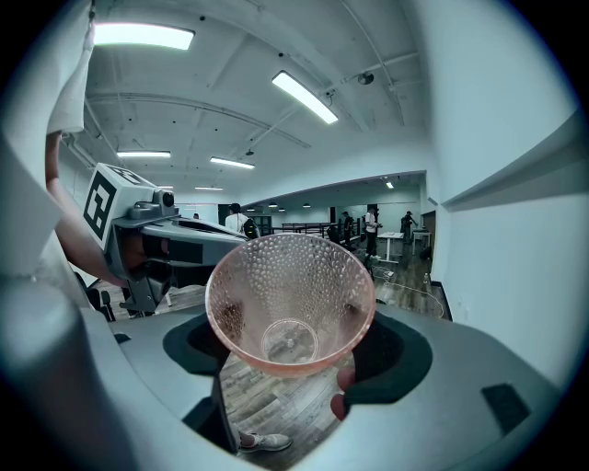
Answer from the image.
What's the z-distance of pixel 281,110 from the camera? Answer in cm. Somewhere near 235.2cm.
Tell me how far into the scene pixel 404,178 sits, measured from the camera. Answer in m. Roughly 4.453m from the viewpoint.
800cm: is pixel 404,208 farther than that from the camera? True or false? False.
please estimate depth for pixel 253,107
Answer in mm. About 2186mm.
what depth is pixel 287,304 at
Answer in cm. Roughly 11.3cm from the viewpoint.
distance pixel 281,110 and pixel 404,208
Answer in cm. Looks like 552.2cm.
